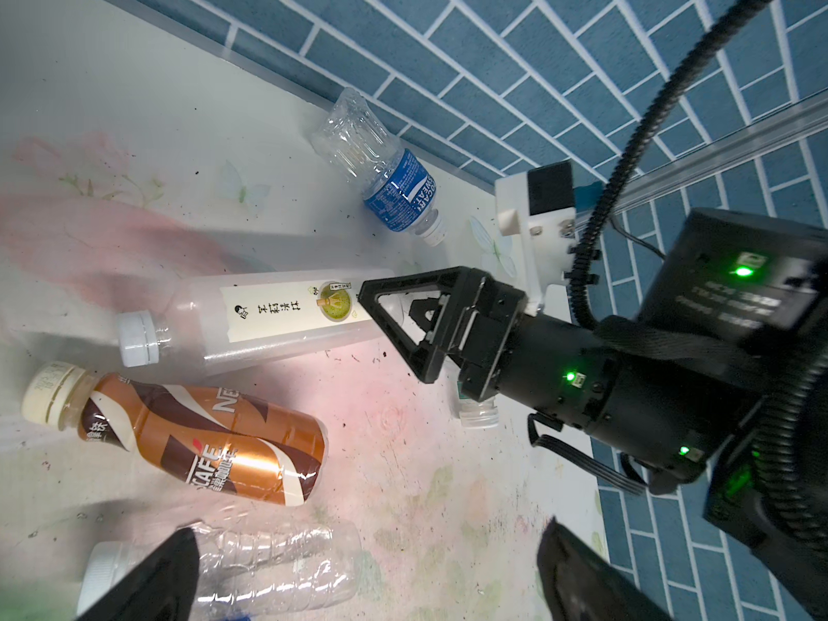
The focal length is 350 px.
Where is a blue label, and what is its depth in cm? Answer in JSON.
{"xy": [402, 199], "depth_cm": 34.2}
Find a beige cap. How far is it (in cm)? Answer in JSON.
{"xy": [54, 382], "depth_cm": 18.5}
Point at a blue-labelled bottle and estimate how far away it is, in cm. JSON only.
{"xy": [354, 141], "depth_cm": 31.9}
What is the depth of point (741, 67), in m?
0.400
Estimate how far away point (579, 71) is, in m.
0.388
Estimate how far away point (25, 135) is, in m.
0.221
